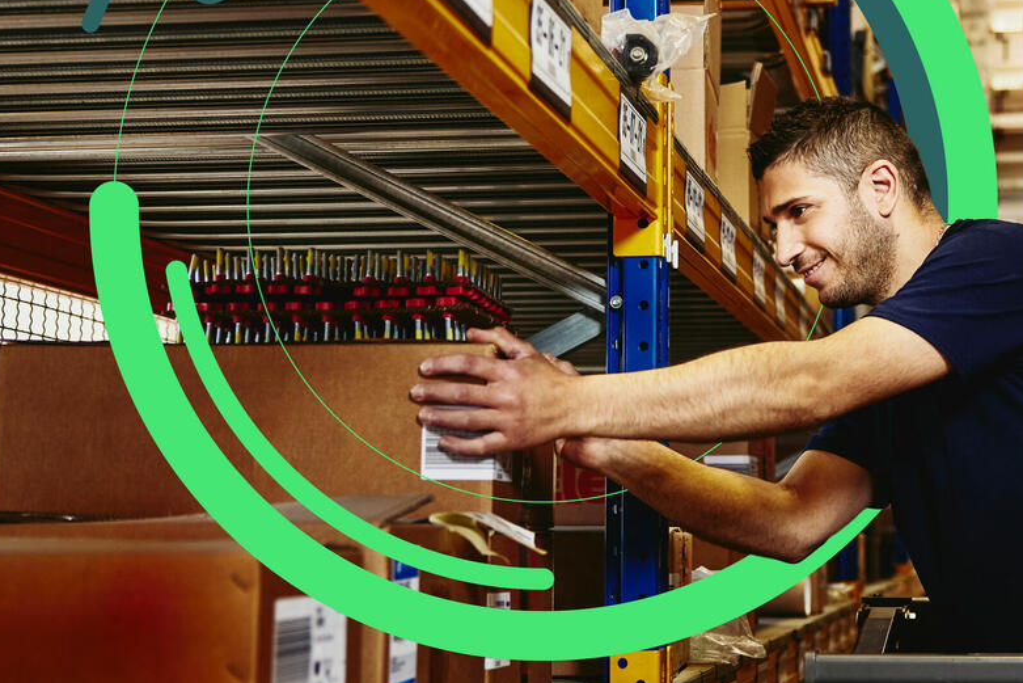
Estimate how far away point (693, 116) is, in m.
3.561
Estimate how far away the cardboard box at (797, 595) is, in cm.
485.5
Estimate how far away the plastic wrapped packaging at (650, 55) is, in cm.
249.4
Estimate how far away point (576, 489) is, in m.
3.672
